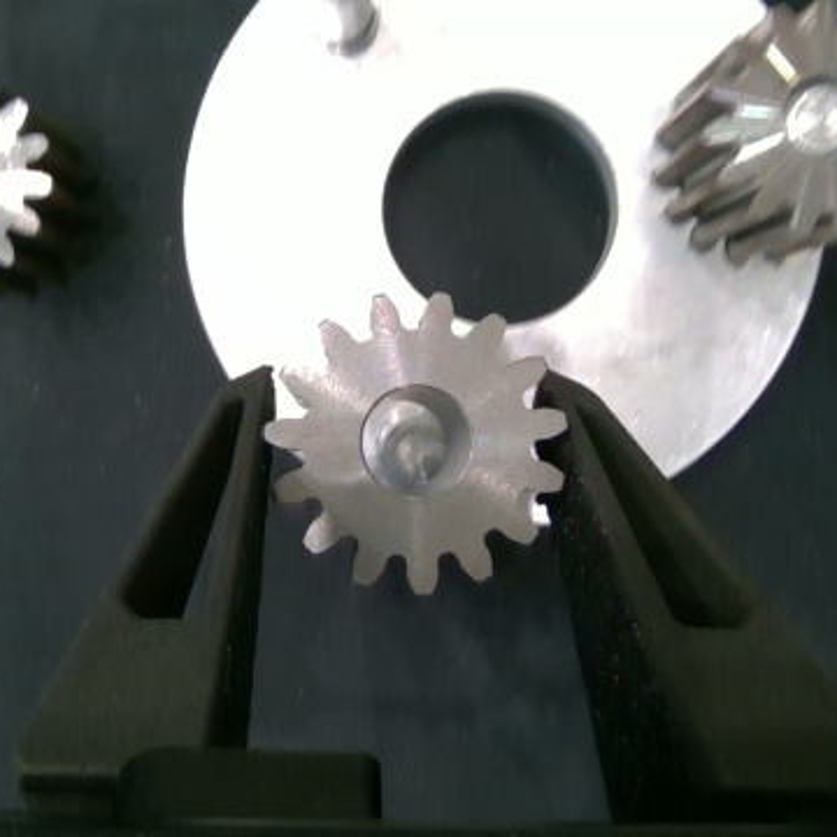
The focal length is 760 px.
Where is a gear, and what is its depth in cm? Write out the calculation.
Location: (419, 431)
Edge pixels: (382, 295), (443, 553)
Size in the image = sqrt((443 - 382)**2 + (553 - 295)**2) = 265 px
Physical size ~ 3.7 cm
Distance from the camera = focal length * physical size / size in the image = 760 * 3.7 / 265 = 10.6 cm
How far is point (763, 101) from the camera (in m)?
0.134
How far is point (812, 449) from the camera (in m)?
0.170
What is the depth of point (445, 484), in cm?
10.6
